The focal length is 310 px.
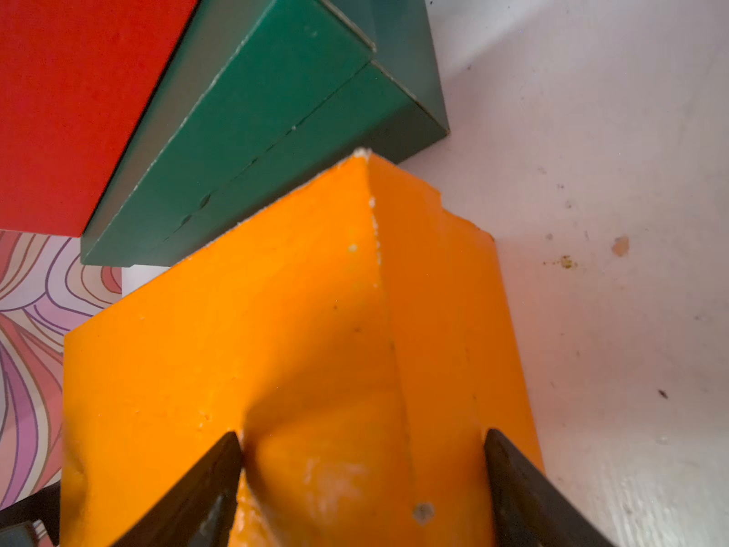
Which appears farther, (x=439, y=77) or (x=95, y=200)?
(x=95, y=200)

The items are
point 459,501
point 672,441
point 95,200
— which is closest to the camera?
point 459,501

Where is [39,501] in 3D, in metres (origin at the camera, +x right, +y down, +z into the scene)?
(-0.287, 0.188, 0.271)

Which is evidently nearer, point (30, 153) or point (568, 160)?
point (568, 160)

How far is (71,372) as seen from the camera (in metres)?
0.22

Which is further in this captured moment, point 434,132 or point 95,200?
point 95,200

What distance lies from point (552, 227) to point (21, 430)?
33.03 inches

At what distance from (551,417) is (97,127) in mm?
288

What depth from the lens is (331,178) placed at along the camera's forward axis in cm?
8.3

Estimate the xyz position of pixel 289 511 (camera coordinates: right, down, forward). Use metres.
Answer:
(-0.020, 0.060, 0.082)

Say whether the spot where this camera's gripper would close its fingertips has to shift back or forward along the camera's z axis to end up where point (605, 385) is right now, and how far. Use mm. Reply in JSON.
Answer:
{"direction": "forward", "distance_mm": 36}

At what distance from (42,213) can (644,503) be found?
408 mm

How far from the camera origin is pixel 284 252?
92mm

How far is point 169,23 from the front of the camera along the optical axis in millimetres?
141

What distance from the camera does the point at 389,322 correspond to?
70mm

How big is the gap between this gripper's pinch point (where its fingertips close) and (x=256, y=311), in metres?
0.05

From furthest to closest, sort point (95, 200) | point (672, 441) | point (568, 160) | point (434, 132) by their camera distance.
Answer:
point (95, 200) > point (434, 132) > point (568, 160) > point (672, 441)

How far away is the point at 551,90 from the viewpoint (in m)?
0.15

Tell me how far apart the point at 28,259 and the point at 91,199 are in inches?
22.11

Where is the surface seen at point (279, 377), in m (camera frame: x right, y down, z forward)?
(-0.025, 0.028, 0.089)

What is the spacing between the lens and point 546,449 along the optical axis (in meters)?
0.14

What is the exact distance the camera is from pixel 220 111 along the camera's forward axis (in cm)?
14.0

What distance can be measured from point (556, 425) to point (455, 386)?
0.09 metres

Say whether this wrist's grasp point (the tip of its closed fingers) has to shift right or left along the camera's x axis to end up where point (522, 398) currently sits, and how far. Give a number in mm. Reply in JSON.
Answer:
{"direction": "right", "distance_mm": 72}

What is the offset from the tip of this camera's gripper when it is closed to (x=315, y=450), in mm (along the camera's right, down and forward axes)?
(-13, -8, -16)

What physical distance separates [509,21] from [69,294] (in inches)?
32.99

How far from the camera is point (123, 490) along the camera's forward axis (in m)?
0.15
